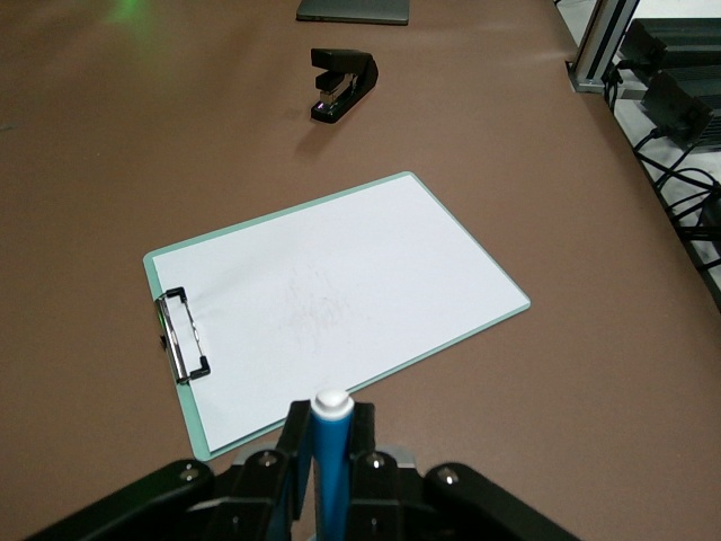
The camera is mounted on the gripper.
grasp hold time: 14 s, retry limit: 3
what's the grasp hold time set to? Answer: 14 s
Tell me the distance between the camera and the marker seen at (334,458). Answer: Close to 15.3 cm.
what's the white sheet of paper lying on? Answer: The white paper is on a clipboard with a light green edge.
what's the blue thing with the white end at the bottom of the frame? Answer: It looks like a marker held in the gripper.
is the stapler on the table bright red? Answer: No, it's black.
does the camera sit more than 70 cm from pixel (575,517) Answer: no
